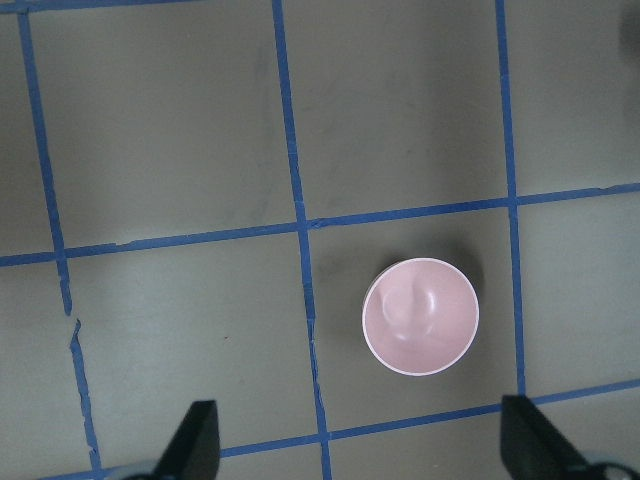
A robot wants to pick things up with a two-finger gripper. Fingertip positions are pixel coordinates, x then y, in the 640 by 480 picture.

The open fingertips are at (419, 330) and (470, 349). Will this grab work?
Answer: Yes

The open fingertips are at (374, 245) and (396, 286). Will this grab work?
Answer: Yes

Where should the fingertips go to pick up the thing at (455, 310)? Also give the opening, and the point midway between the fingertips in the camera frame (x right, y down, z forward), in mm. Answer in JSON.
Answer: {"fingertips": [[419, 318], [470, 355]], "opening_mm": 72, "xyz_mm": [133, 103, 498]}

